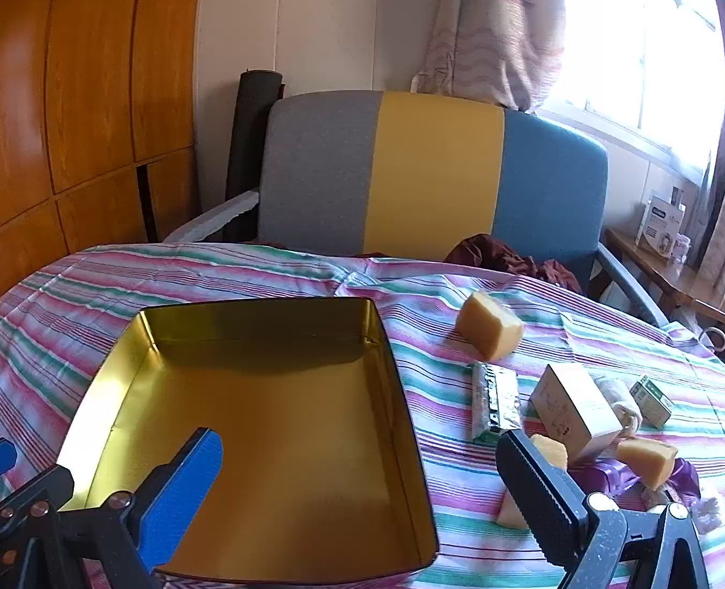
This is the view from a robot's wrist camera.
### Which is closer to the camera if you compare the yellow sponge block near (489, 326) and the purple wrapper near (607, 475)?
The purple wrapper.

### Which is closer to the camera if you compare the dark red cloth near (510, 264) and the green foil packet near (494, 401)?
The green foil packet.

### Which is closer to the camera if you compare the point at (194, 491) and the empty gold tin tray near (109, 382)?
The point at (194, 491).

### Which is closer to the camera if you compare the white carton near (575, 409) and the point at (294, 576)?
The point at (294, 576).

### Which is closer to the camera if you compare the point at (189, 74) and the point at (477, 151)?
The point at (477, 151).

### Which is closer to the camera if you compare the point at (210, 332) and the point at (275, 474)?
The point at (275, 474).

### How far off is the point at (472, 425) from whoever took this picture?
27.5 cm.

